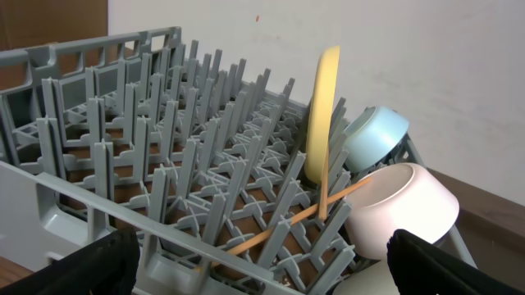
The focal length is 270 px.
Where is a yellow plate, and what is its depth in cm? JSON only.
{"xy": [321, 105], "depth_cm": 27.4}
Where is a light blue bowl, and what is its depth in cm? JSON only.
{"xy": [376, 131], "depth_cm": 37.8}
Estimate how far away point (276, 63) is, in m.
0.586
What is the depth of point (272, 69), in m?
0.594
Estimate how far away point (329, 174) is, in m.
0.345
